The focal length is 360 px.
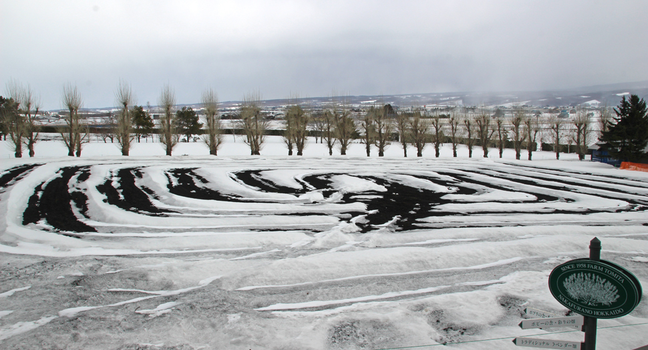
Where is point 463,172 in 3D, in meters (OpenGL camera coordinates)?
(8.54, 0.16, -22.25)

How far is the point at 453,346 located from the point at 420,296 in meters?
1.47

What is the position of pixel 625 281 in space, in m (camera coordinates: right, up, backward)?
(2.18, -0.77, -2.62)

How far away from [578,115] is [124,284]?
5186cm

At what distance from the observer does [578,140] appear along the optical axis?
42219mm

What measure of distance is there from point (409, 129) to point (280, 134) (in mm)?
37760

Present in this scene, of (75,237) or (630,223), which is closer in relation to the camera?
(75,237)

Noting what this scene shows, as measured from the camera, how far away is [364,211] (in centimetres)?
1208

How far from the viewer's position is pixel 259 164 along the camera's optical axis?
25312 millimetres

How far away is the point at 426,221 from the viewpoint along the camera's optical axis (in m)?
10.8

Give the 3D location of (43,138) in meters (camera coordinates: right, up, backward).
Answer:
(-44.17, 5.79, -57.22)

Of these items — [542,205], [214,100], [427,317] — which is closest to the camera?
[427,317]

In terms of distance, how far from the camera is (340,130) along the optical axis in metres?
40.8

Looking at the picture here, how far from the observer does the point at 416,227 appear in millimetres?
10125

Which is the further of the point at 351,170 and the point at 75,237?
the point at 351,170

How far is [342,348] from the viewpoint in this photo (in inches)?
174

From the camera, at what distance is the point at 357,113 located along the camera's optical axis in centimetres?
5053

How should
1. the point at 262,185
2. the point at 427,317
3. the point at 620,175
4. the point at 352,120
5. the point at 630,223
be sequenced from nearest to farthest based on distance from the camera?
the point at 427,317, the point at 630,223, the point at 262,185, the point at 620,175, the point at 352,120

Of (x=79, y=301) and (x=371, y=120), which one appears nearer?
(x=79, y=301)

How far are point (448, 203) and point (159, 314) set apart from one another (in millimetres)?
10972

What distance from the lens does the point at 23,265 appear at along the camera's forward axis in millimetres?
7109

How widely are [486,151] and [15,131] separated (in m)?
46.5

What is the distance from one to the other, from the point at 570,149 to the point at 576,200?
51120mm
